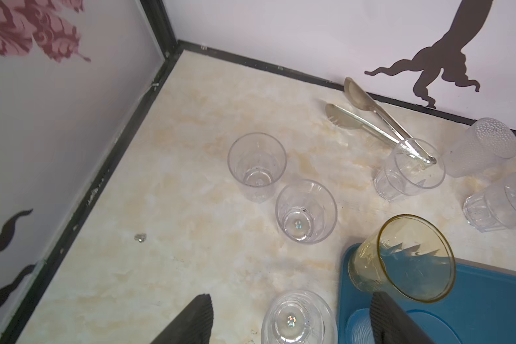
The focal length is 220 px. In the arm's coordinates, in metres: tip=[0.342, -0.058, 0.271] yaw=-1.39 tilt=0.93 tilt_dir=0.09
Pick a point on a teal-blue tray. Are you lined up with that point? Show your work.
Teal-blue tray: pixel (502, 325)
Going straight down, the gripper lands at: (269, 301)
Offset right in the picture: about 0.355 m
Offset up in the picture: about -0.033 m
Picture right, in the arm's axes = (cos(yaw), sin(yaw)) = (cos(-1.39), sin(-1.39)) = (0.180, -0.984)
Picture up, in the arm's axes = (-sin(yaw), cos(yaw)) = (0.984, 0.180)
Move = offset right * picture right + offset up * picture up = 0.355 * (0.180, -0.984) + (-0.033) * (0.984, 0.180) = (0.031, -0.355) m
Goal = tip + move = (0.342, -0.058) + (0.031, -0.355) = (0.373, -0.413) m
Length of the move = sqrt(0.031^2 + (-0.355)^2) = 0.356 m
Lined up (within 0.02 m)? 0.356 >= 0.02, so no
